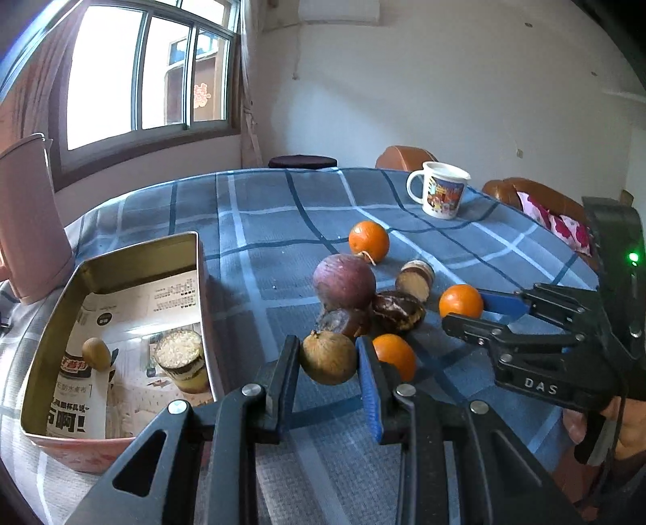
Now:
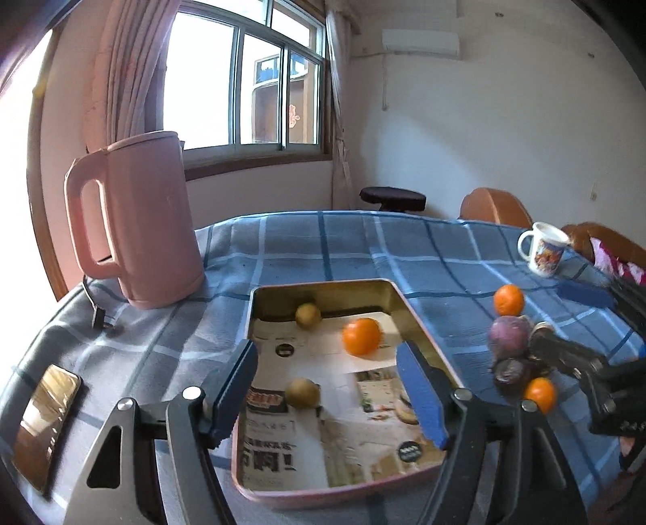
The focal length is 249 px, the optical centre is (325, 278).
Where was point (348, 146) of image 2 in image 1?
[258, 119]
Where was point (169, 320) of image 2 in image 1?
[39, 309]
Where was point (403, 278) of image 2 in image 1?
[241, 232]
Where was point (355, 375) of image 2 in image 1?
[150, 337]
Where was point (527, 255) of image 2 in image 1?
[420, 198]
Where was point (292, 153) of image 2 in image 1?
[197, 131]
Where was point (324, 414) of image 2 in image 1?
[115, 378]
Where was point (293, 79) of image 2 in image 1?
[204, 57]
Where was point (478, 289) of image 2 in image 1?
[338, 234]
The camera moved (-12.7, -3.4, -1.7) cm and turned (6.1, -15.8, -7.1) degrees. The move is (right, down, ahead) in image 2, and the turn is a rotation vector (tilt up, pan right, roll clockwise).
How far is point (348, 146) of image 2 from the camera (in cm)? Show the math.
In image 1: (258, 119)
Lens distortion: too large to triangulate
Depth ≈ 244.7 cm
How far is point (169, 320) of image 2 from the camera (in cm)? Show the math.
In image 1: (39, 309)
Lens distortion: too large to triangulate
Depth ≈ 25.7 cm
